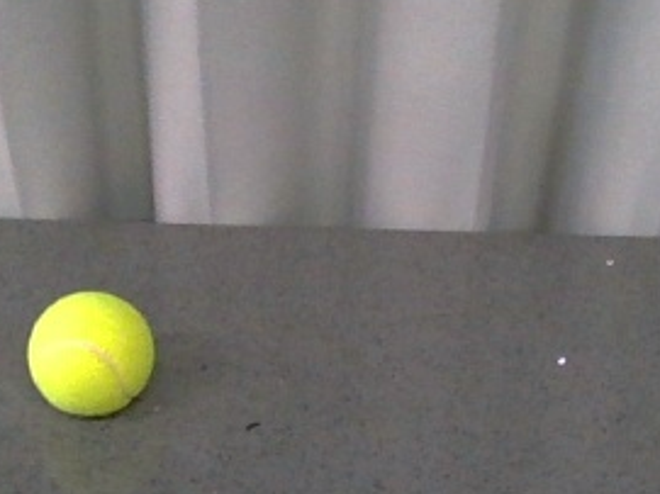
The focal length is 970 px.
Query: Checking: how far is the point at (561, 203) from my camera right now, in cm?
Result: About 74.6 centimetres.
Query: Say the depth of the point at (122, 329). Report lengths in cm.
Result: About 51.0 centimetres.
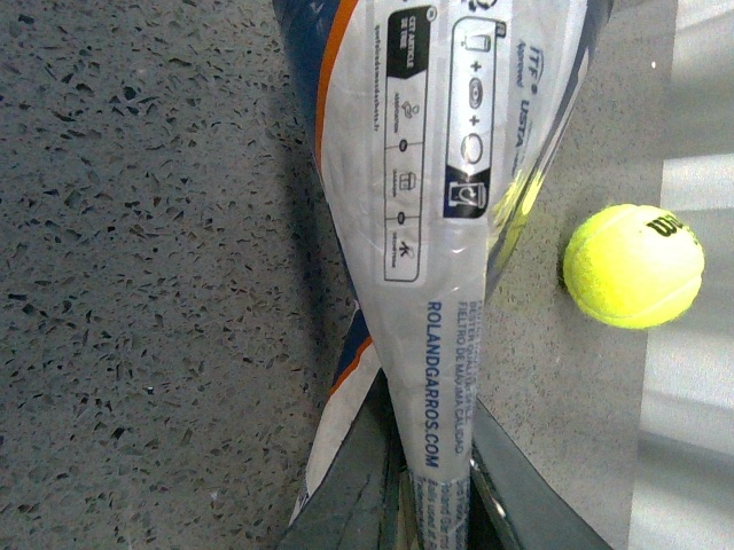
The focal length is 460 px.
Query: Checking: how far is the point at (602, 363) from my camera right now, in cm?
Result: About 31.7 centimetres.
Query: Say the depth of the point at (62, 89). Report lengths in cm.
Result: About 9.7 centimetres.
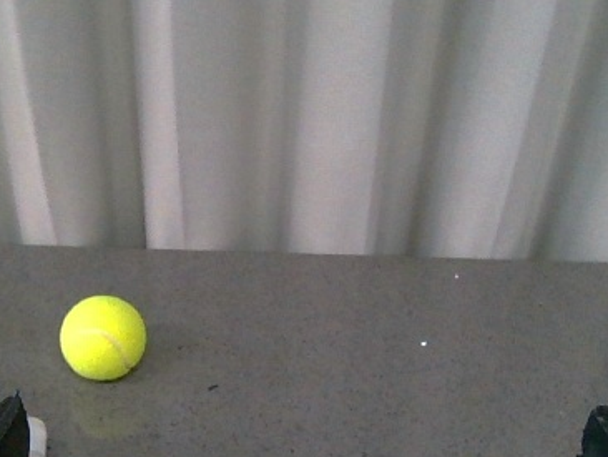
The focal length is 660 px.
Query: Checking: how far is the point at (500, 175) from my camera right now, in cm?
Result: About 70.3 centimetres.
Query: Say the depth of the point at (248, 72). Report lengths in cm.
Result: About 64.7 centimetres.
